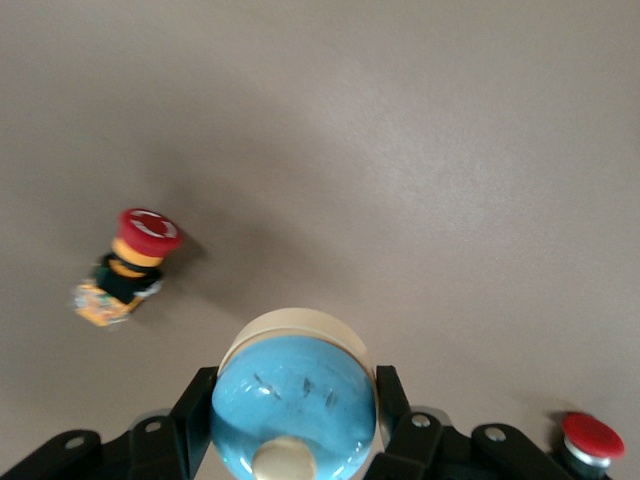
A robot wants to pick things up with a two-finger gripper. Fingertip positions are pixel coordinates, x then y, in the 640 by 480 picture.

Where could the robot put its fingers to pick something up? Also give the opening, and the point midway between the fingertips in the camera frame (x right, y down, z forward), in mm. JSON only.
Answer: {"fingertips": [[96, 241], [176, 292]], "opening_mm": 62, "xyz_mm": [-126, 18, 263]}

